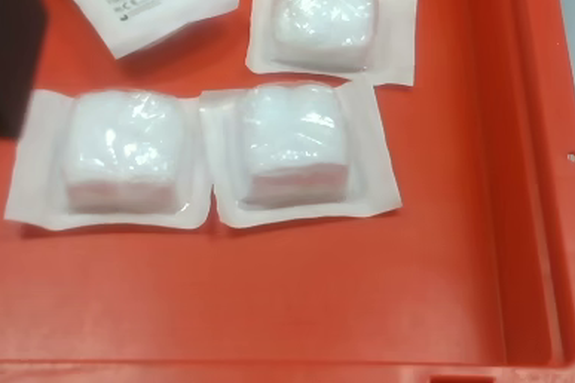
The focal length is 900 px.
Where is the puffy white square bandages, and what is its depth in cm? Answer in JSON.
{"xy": [288, 143], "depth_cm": 39.7}
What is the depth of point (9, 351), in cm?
36.8
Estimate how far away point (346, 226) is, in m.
0.411
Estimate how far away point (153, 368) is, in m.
0.296
